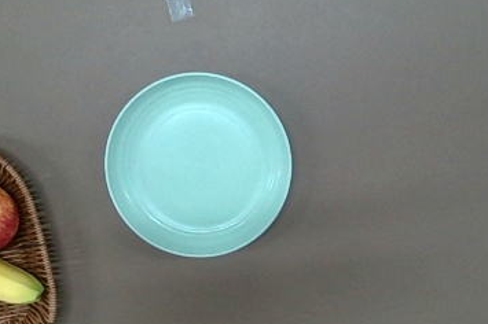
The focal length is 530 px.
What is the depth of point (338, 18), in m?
0.56
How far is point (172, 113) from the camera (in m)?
0.58
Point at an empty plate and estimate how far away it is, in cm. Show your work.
Pixel: (197, 164)
Edge pixels: (105, 165), (292, 165)
Size in pixels = 292 − 105 = 187 px
Physical size ≈ 20.0 cm
Distance = focal length × physical size / size in pixels = 530 × 20.0 / 187 = 56.7 cm
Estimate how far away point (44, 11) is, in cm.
57.5
